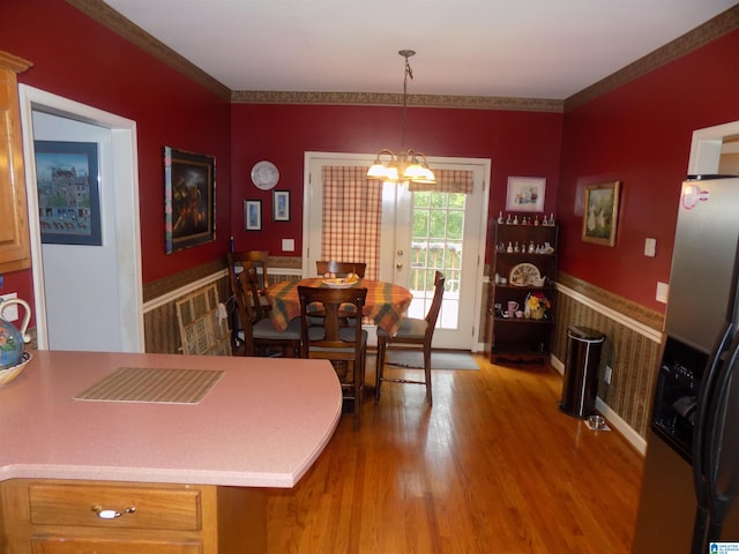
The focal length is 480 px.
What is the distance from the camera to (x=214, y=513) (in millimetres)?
1339

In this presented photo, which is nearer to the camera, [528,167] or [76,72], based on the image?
[76,72]

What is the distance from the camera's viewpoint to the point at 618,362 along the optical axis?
367cm

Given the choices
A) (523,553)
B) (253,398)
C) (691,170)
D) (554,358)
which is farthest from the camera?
(554,358)

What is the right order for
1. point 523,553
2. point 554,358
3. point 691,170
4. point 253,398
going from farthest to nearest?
point 554,358 → point 691,170 → point 523,553 → point 253,398

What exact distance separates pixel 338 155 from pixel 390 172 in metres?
1.74

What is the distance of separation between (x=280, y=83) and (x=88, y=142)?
206cm

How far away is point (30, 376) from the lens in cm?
179

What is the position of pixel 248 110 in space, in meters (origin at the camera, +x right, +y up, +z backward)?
(-1.27, 1.76, -5.10)

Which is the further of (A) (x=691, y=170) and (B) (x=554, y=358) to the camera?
(B) (x=554, y=358)

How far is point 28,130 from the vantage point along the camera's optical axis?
2225mm

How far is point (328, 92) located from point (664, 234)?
340cm

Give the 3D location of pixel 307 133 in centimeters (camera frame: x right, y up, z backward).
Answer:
(-65, 152, -511)

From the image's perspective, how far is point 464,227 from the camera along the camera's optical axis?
5.22m

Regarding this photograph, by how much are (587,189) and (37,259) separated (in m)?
4.08

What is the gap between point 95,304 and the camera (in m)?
3.34

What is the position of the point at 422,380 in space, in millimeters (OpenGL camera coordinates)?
(486, -956, -4480)

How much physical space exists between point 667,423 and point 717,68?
6.81 feet

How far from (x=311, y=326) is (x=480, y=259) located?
85.1 inches

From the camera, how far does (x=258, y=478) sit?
48.8 inches

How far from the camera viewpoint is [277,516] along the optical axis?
8.30ft

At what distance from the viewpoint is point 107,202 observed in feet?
10.6

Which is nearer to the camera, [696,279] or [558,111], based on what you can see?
[696,279]
